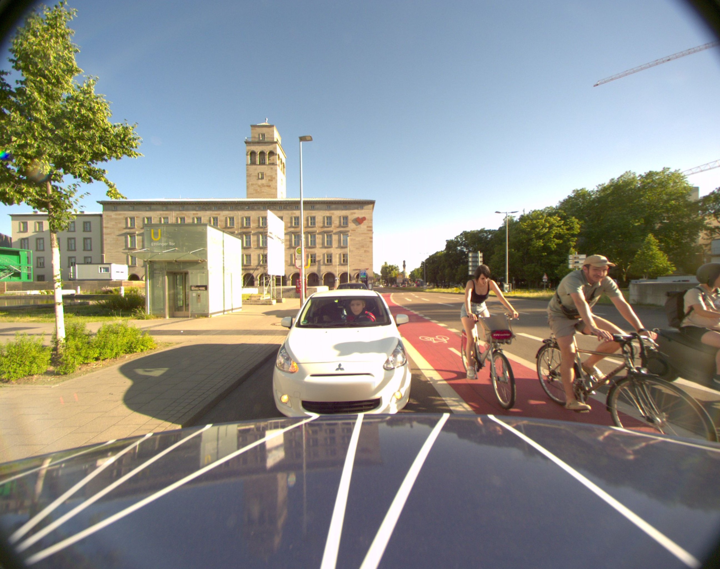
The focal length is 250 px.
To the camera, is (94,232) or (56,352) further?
(94,232)

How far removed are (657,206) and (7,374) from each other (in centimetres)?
8519

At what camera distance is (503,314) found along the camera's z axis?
3492 mm

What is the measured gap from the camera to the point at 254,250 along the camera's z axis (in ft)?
183

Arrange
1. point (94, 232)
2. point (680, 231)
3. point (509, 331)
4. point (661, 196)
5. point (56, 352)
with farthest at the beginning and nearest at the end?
1. point (94, 232)
2. point (661, 196)
3. point (680, 231)
4. point (56, 352)
5. point (509, 331)

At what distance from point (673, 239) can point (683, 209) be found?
49.6 feet

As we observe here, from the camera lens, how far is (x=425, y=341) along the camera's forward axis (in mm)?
7267

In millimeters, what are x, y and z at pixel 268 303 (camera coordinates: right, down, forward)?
(-6863, 1215, 18621)

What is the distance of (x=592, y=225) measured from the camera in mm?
56907

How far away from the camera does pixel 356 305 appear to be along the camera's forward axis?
414 cm

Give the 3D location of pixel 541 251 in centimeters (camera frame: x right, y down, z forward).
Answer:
(3623, -724, 5092)

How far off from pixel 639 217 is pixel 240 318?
3398 inches

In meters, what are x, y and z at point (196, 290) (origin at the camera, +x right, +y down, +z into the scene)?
(-7.36, 0.15, 11.29)

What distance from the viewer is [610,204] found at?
184ft

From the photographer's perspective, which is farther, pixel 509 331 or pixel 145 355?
pixel 145 355

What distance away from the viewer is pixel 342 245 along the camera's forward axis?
55890 mm

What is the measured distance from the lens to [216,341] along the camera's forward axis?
283 inches

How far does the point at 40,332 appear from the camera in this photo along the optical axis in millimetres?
8446

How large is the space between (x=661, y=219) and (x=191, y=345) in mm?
84221

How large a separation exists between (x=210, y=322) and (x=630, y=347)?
12480 mm

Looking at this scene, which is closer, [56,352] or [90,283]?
[56,352]

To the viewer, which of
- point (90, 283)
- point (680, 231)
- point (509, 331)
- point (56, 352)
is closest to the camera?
point (509, 331)

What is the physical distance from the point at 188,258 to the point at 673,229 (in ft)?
260
